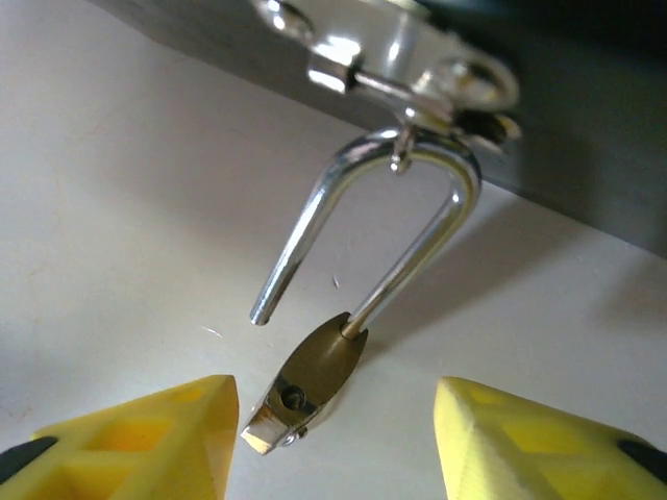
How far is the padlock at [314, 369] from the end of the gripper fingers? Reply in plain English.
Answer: Measured from the fingertips, the padlock at [314, 369] is 13 mm away.
